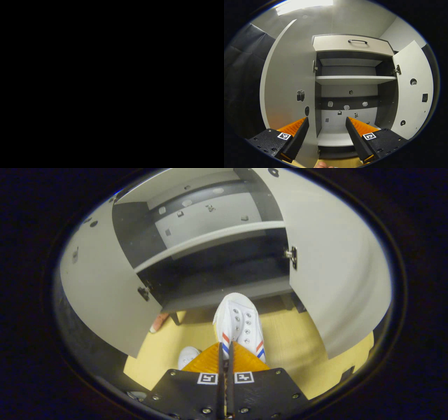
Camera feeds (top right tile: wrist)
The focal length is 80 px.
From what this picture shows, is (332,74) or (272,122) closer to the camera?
(272,122)

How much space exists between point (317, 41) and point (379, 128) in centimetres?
87.7

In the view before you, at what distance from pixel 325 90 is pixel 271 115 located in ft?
1.96

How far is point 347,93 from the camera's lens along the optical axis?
0.65m

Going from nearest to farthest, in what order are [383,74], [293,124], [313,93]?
[293,124], [313,93], [383,74]

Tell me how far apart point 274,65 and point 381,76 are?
435mm

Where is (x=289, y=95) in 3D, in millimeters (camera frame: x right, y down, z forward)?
(-97, 26, 131)

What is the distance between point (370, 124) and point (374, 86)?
0.43 meters

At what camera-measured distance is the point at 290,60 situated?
0.14 meters

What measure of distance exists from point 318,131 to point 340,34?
31.06 inches

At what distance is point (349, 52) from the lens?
13.98 inches

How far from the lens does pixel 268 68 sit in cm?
7.3

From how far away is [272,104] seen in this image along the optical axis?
0.08 m

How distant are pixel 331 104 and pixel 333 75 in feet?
0.97

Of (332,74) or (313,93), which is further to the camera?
(332,74)

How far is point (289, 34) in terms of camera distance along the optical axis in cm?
10.9

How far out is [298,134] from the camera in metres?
0.07

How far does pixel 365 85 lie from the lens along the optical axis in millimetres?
644

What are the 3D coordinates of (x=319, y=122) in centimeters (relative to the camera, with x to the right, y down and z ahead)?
(-12.4, 35.3, 52.3)

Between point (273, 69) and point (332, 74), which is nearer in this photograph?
point (273, 69)

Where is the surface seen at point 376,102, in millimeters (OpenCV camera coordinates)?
(382, 190, 609)

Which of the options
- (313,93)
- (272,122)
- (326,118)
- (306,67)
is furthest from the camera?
(326,118)

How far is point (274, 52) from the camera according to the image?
0.258 ft
